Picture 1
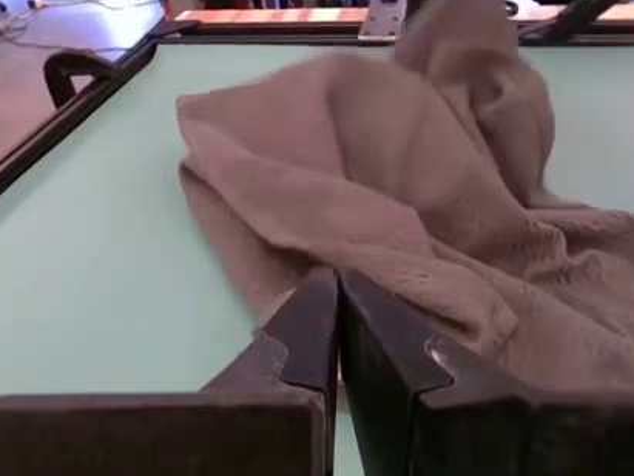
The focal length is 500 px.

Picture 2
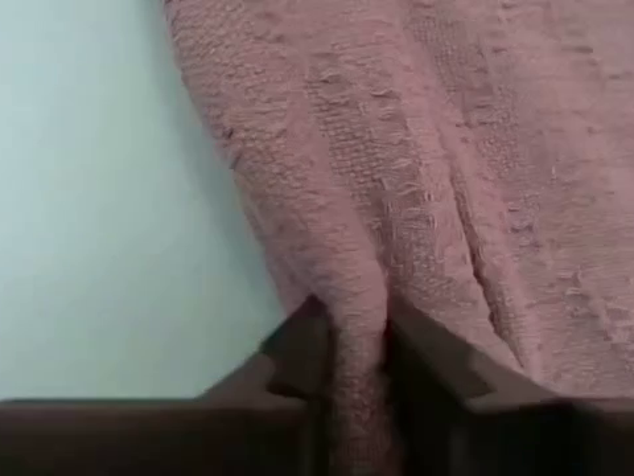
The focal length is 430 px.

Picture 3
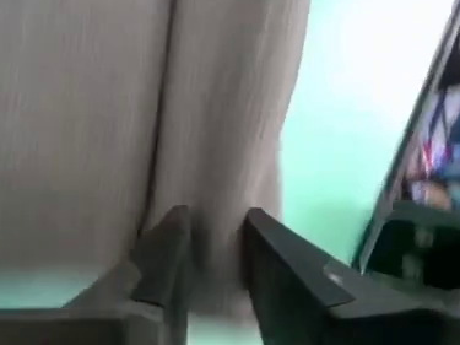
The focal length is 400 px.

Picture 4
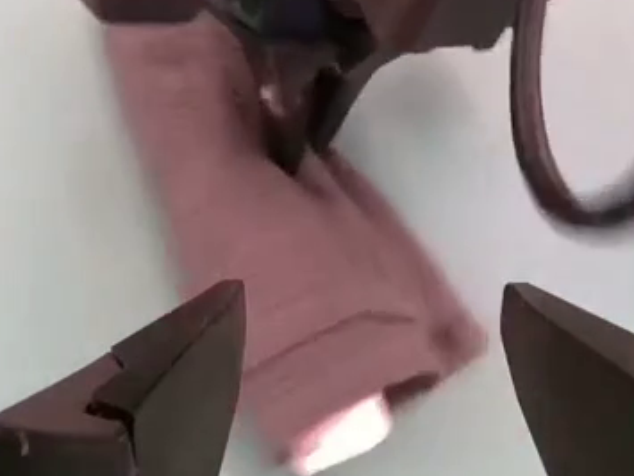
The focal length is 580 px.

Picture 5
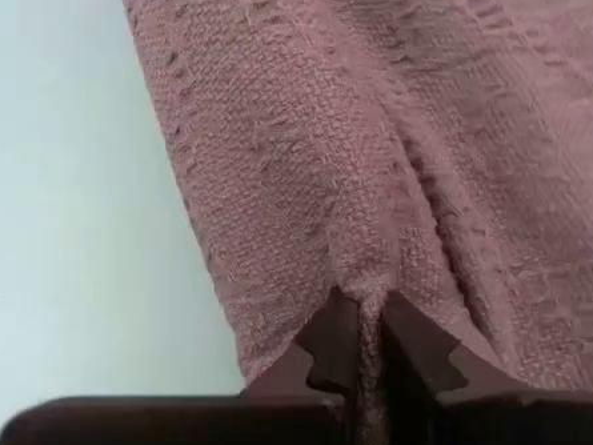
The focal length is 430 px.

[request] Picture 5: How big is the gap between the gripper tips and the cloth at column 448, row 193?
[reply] From the fingertips, the distance to the cloth at column 448, row 193 comes to 1.6 inches.
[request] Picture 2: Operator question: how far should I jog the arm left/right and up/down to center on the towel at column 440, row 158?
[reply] Lining up the fingers on the towel at column 440, row 158 means moving them 1.1 inches to the right and 1.4 inches up.
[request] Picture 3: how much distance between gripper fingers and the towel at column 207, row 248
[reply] The separation between the fingertips and the towel at column 207, row 248 measures 0.5 inches.
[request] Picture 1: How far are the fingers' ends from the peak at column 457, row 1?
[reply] From the fingertips, the distance to the peak at column 457, row 1 comes to 12.4 inches.
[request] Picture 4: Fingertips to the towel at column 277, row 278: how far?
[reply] The Euclidean distance from the gripper fingertips to the towel at column 277, row 278 is 4.8 inches.
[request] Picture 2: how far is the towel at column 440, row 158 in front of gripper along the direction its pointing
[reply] Moving straight along its axis, the tool tip reaches the level of the towel at column 440, row 158 after 1.1 inches.
